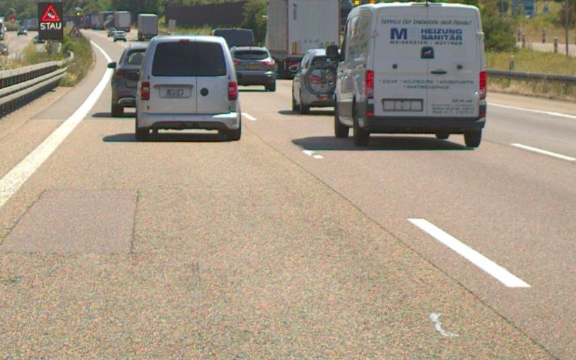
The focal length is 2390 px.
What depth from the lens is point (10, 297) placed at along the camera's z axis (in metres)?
14.8

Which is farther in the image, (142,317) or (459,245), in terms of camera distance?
(459,245)

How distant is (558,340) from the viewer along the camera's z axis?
12915mm

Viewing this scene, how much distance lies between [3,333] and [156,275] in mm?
3596

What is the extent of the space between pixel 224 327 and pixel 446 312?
1.59 meters

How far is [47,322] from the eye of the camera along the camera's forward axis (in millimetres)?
13475

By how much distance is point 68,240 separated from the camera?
19106 mm

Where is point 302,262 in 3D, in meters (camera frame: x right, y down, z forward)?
(0.11, 0.60, 17.50)

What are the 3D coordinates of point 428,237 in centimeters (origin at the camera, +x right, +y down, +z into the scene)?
(115, 47, 1976)

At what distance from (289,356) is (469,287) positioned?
12.6 ft

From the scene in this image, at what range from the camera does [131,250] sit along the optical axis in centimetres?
1836

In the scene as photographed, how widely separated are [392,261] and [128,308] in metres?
3.70

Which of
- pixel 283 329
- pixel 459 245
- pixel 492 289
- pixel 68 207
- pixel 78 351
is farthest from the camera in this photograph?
pixel 68 207

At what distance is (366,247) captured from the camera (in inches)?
747

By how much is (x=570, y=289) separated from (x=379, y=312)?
1.90m

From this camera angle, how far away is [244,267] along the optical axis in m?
17.2

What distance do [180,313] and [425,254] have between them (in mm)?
4555

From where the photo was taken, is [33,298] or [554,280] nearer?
[33,298]

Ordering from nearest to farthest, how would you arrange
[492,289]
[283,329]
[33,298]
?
[283,329], [33,298], [492,289]

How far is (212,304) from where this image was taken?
14.6 meters

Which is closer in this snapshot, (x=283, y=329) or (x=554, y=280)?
(x=283, y=329)

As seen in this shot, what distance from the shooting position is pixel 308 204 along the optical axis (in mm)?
23977

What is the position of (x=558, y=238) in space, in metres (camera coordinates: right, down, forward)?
(2.22, 0.47, 19.78)
